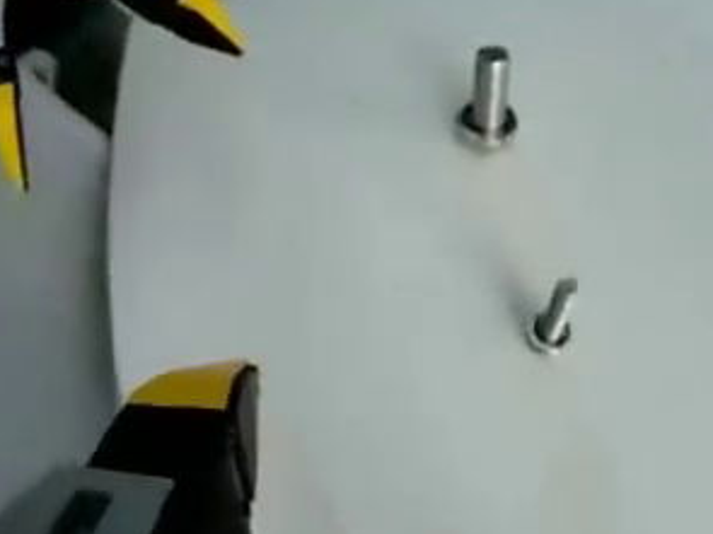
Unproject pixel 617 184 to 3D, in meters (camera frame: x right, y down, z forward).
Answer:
(0.153, -0.045, 0.271)

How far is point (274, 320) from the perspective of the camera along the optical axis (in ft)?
0.875

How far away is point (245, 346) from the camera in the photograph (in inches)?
10.30

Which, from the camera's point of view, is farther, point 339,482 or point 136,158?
point 136,158

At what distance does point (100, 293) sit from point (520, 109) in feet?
0.995

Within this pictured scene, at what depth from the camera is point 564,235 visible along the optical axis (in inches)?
10.33

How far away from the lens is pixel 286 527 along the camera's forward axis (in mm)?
213

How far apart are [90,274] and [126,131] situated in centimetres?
11.9

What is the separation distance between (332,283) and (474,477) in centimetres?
12.1

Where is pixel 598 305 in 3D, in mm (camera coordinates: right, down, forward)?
(120, 23, 239)

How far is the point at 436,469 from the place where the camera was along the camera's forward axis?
8.52 inches

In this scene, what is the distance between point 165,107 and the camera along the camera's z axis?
369 mm

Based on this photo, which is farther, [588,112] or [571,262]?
[588,112]

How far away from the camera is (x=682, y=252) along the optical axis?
24.3 centimetres

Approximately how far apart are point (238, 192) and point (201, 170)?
0.121ft

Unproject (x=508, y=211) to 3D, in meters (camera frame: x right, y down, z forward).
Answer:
(0.085, -0.030, 0.277)

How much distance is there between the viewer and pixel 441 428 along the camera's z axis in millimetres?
225

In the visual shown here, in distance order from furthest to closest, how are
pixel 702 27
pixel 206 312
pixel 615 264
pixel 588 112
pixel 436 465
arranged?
pixel 702 27 → pixel 588 112 → pixel 206 312 → pixel 615 264 → pixel 436 465

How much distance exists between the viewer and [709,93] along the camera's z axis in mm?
296

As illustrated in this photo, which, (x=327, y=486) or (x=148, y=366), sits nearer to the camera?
(x=327, y=486)

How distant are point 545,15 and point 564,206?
199 mm

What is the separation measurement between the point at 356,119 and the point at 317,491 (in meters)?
0.229

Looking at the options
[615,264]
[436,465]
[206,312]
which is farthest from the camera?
[206,312]
